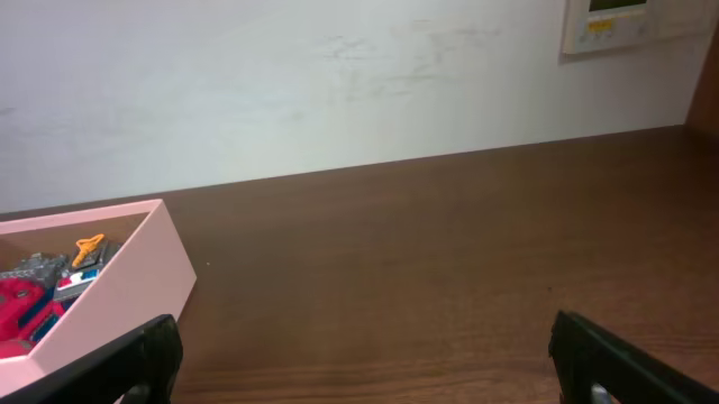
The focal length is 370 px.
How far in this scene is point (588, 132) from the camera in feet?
2.002

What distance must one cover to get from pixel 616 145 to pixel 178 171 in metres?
0.720

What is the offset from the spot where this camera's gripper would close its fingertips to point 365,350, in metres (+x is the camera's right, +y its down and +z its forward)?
(0.008, 0.088, 0.202)

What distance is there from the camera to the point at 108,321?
26.2cm

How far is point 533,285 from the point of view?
33.5 centimetres

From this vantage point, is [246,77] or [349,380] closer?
[349,380]

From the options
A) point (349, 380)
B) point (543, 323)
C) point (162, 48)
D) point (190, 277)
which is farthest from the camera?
point (162, 48)

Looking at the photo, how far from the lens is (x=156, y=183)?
2.087 feet

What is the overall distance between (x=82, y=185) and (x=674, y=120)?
1.017 m

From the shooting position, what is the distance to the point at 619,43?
537 mm

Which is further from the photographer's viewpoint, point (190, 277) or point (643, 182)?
point (643, 182)

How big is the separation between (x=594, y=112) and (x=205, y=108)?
2.075 ft

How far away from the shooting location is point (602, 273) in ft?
1.103

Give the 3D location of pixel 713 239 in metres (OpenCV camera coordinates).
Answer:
(0.352, 0.038, 0.356)

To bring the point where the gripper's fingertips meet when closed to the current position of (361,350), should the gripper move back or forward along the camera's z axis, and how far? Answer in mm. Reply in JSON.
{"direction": "forward", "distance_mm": 203}

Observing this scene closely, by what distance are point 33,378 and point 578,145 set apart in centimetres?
68.9

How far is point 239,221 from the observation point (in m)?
0.512

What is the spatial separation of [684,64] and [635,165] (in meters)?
0.206

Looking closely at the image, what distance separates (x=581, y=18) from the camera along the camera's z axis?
51.7 cm

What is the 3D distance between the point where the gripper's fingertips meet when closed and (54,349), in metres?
0.220

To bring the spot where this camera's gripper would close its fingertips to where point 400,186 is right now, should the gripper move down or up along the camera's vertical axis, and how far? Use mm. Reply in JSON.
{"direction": "up", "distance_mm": 55}

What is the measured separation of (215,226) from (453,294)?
1.116 ft

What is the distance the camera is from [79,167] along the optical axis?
0.618 metres

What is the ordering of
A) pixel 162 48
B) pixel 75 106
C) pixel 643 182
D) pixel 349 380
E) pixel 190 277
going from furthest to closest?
1. pixel 75 106
2. pixel 162 48
3. pixel 643 182
4. pixel 190 277
5. pixel 349 380

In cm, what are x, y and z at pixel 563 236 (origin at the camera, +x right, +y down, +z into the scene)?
(22.4, 3.9, 39.1)

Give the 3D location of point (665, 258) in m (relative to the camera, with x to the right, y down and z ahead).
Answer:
(0.293, 0.055, 0.342)

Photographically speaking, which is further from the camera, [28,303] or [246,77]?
[246,77]
